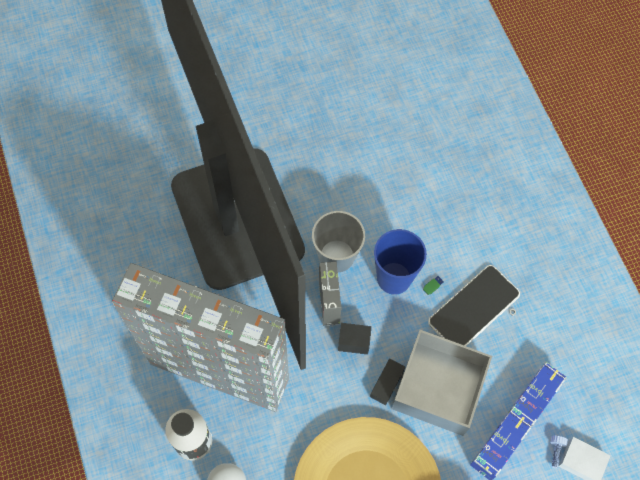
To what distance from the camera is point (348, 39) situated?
1657mm

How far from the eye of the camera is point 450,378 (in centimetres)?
141.9

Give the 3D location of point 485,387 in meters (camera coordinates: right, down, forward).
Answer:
(0.254, 0.226, 1.418)

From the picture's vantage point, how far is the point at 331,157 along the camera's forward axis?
1566mm

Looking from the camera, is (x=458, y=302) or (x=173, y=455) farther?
(x=458, y=302)

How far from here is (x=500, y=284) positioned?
1473mm

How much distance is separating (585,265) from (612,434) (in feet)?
0.89

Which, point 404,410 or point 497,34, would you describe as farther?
point 497,34

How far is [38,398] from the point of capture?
206.8 centimetres

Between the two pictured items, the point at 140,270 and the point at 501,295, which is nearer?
the point at 140,270

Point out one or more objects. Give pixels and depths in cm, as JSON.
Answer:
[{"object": "bolt", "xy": [558, 445], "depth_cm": 136.9}, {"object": "box", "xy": [205, 336], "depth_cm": 112.8}]

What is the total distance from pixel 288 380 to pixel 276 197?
1.006 feet

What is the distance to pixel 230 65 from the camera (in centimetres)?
163.4

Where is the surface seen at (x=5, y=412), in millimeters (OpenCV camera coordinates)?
(-699, 383, 2055)

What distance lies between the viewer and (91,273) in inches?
58.32

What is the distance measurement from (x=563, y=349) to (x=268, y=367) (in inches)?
20.86

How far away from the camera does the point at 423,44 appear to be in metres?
1.66

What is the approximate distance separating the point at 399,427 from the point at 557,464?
23.7cm
